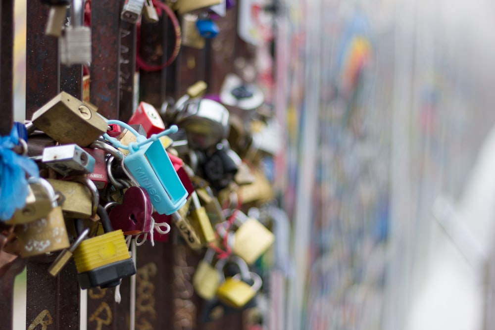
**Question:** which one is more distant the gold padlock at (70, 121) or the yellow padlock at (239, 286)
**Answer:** The yellow padlock

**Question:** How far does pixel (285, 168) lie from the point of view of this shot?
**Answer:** 1012 mm

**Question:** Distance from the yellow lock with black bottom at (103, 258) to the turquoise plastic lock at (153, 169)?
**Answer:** 67 mm

